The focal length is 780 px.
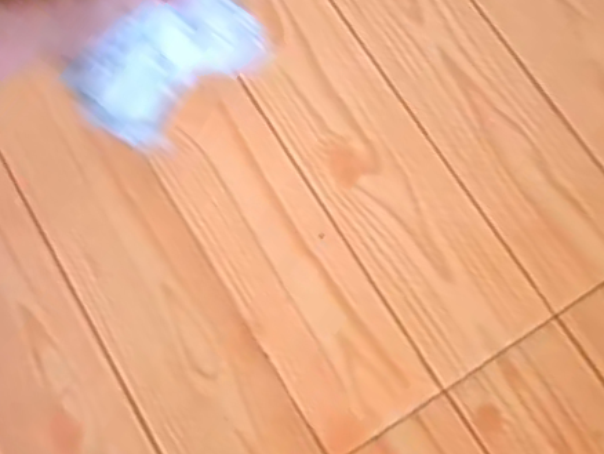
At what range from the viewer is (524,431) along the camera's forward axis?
62.8cm

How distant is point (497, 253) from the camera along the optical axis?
0.648 metres

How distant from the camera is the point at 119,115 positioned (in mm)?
501

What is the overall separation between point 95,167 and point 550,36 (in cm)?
39.8

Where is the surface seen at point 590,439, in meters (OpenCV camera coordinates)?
(0.202, 0.148, 0.632)

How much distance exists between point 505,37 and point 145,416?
426mm

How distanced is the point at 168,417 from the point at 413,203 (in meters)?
0.247

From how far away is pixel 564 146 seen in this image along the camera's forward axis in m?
0.675

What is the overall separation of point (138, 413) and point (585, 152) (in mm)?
411

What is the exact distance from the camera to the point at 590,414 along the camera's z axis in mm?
635

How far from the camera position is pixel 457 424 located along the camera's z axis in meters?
0.619

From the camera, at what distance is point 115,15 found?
459 millimetres

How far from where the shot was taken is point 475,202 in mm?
650

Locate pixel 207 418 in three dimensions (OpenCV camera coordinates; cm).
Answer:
(-7.1, 13.7, 58.5)

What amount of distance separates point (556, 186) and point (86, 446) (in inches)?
16.42

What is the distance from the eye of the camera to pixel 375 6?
0.655 metres

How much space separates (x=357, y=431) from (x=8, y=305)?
0.899 feet

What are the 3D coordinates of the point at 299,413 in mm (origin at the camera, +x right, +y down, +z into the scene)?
(-5, 133, 600)
